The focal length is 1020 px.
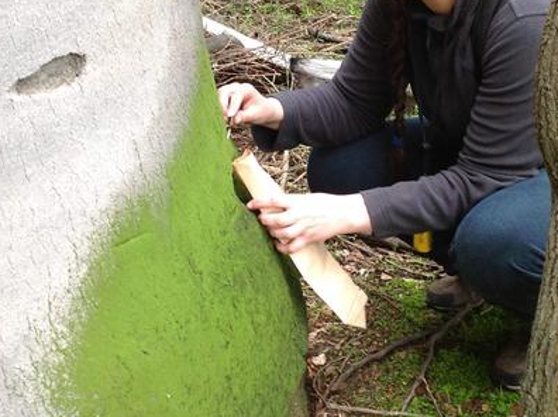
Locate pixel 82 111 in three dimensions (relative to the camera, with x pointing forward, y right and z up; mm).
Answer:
(1519, -291, 144)

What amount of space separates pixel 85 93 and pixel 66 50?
7 centimetres

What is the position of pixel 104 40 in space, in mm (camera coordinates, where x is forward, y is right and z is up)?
(1533, -262, 254)

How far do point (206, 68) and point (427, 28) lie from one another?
0.67 metres

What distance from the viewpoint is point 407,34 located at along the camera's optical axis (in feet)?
7.94

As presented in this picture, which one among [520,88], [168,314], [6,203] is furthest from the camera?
[520,88]

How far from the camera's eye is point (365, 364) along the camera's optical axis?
255cm

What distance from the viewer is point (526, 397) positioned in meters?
1.81

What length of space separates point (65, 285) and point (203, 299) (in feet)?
1.06

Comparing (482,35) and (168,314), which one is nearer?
(168,314)

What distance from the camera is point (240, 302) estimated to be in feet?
6.26

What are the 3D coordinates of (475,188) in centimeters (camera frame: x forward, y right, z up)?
(219, 43, 4)

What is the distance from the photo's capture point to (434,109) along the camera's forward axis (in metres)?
2.44

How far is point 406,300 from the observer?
9.22 ft

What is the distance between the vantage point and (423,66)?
2433 millimetres

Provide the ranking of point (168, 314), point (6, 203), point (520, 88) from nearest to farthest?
point (6, 203) < point (168, 314) < point (520, 88)

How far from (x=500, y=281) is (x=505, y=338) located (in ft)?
1.40

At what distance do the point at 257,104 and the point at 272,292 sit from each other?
0.64 meters

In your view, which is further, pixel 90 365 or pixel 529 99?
pixel 529 99

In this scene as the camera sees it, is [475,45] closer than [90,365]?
No

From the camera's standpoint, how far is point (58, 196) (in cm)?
151

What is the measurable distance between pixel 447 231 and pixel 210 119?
0.81m

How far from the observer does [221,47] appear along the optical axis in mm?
3986
